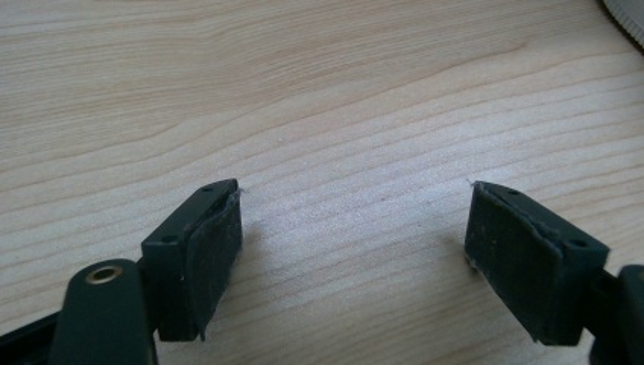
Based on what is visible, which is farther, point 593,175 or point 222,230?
point 593,175

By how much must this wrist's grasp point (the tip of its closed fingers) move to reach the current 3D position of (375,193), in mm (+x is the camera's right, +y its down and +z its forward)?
(9, -4, 2)

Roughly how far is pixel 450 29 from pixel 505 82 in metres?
0.039

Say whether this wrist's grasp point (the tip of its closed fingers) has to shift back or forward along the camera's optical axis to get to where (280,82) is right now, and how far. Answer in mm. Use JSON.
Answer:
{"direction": "forward", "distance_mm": 27}

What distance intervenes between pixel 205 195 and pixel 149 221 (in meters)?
0.040

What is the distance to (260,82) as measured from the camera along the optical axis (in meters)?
0.140

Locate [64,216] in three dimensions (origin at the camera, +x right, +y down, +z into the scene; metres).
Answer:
(-0.087, 0.011, 0.111)

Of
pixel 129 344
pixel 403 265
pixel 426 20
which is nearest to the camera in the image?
pixel 129 344

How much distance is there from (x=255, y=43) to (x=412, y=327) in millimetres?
134

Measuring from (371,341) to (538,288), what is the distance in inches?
1.83

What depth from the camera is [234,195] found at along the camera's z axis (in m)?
0.090

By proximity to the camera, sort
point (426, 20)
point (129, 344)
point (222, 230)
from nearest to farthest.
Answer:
point (129, 344) < point (222, 230) < point (426, 20)

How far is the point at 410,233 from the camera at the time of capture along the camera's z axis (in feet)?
0.356

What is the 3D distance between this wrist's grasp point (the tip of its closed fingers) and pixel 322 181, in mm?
13

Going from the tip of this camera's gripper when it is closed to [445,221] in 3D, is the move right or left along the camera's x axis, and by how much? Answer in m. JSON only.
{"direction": "right", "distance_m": 0.032}

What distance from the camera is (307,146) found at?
0.125 m

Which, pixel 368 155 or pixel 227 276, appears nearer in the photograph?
pixel 227 276

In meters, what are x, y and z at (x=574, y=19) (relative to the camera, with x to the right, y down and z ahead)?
(0.124, -0.080, 0.161)

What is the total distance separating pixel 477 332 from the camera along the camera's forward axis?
0.094 meters

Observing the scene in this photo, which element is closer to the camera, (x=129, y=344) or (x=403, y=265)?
(x=129, y=344)

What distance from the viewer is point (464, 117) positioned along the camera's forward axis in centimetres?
13.1

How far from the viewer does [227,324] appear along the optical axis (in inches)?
3.74

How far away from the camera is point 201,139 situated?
4.97 inches

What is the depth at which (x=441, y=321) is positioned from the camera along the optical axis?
0.096m

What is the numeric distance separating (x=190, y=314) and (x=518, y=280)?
0.070 meters

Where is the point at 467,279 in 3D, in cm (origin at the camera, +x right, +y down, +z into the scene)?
(4.5, 3.0, 10.2)

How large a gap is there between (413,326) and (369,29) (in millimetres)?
130
